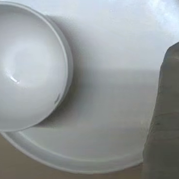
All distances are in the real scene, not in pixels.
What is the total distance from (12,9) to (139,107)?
15.8 cm

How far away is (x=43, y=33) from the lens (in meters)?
0.349

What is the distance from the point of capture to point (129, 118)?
350 mm

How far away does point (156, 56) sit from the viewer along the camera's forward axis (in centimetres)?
33.0

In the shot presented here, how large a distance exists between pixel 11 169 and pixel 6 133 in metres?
0.051

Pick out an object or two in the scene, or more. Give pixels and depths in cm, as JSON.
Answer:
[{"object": "small white bowl", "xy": [6, 66], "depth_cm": 37.3}]

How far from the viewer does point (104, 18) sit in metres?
0.339

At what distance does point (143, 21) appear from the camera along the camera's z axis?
1.074ft

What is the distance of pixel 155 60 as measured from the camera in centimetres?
33.1

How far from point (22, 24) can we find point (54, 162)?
15.1 centimetres

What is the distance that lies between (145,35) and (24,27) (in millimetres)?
123

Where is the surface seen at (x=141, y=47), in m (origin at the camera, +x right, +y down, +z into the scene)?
(0.056, -0.045, 0.333)

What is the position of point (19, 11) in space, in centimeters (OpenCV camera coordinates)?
(-6.1, -7.1, 30.3)

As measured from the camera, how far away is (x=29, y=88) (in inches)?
14.64

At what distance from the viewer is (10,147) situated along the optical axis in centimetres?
39.7
